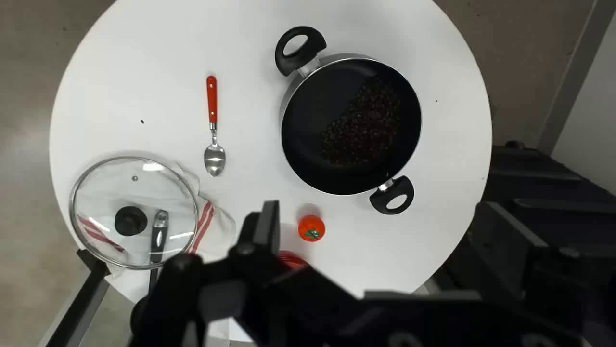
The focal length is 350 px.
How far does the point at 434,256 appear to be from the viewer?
2.884ft

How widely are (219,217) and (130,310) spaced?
1697 mm

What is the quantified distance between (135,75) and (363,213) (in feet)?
1.74

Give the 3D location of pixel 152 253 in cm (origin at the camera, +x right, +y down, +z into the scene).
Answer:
(-31.7, 16.4, 72.6)

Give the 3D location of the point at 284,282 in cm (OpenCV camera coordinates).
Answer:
(-0.6, 2.9, 9.3)

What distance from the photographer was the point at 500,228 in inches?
5.46

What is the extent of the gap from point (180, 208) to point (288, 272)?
0.66 meters

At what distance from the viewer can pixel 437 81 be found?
681 millimetres

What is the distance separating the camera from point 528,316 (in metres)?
0.08

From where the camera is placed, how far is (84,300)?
66.5 centimetres

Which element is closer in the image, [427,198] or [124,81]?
[124,81]

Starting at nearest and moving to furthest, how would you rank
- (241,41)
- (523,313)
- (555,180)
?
(523,313) < (241,41) < (555,180)

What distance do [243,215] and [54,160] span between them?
0.36 metres

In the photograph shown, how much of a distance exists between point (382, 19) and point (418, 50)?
9.0 centimetres

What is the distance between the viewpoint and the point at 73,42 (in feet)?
3.94

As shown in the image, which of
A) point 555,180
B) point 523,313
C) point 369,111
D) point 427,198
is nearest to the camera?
point 523,313

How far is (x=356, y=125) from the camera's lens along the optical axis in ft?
2.26

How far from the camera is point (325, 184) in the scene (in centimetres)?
68.8

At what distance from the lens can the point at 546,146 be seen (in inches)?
61.20

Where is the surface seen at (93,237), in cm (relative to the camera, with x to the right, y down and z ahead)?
(-40.9, 12.2, 67.7)

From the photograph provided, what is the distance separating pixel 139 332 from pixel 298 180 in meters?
0.66

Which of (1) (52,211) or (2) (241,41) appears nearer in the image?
(2) (241,41)

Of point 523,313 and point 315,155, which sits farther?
point 315,155
